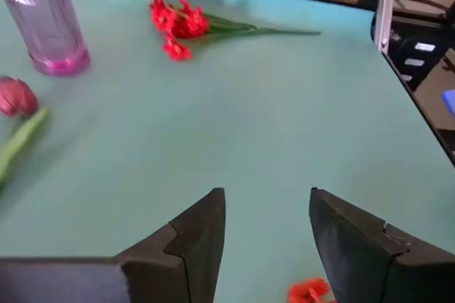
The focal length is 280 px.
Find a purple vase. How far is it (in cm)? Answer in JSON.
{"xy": [42, 12], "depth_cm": 29.0}
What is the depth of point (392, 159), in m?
0.347
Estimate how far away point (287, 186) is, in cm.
29.7
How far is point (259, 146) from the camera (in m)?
0.324
